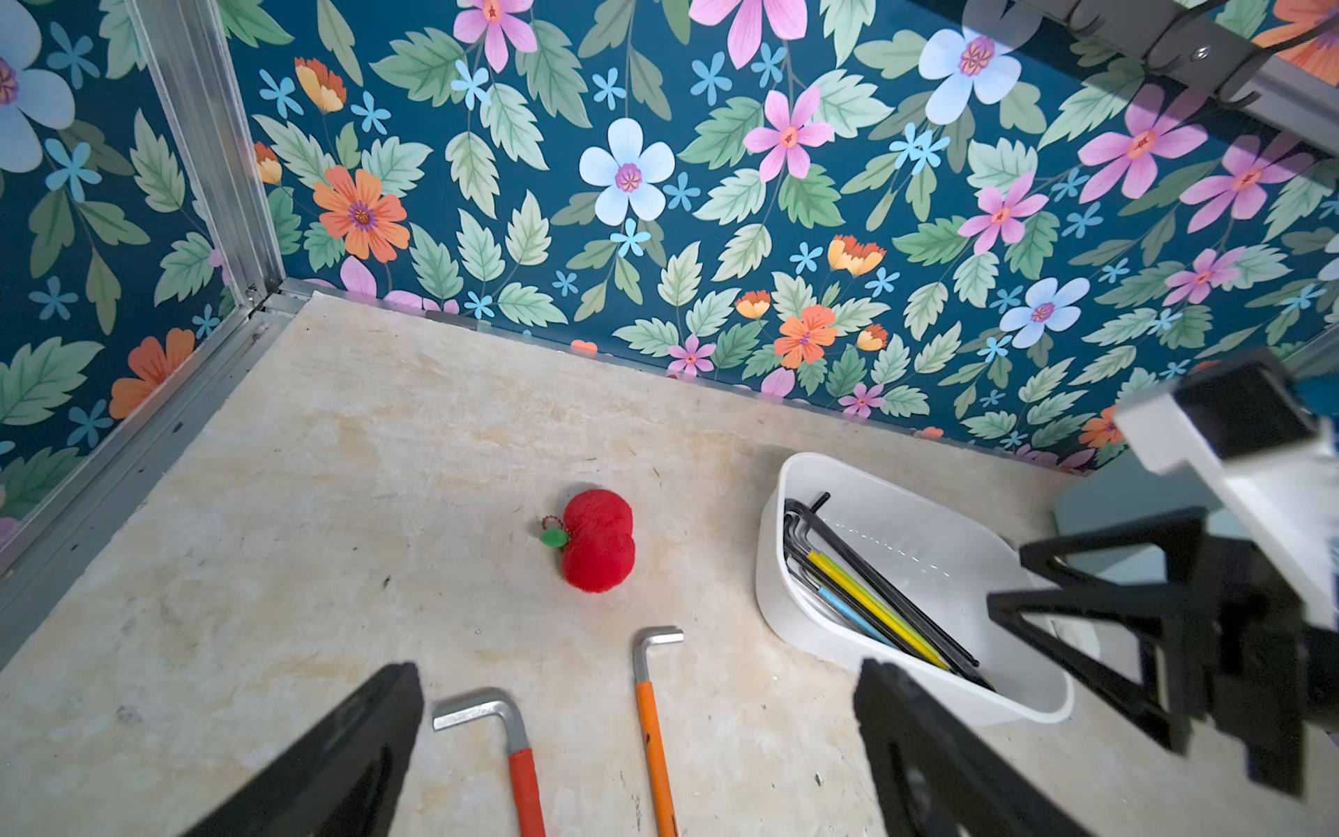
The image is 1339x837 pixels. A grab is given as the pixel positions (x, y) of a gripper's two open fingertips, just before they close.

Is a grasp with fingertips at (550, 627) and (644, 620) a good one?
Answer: No

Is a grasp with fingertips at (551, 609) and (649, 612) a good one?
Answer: No

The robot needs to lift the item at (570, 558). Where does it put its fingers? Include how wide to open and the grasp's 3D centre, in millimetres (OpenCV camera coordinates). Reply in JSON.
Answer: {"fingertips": [[534, 529], [640, 570]], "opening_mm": 90, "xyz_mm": [-49, 96, 372]}

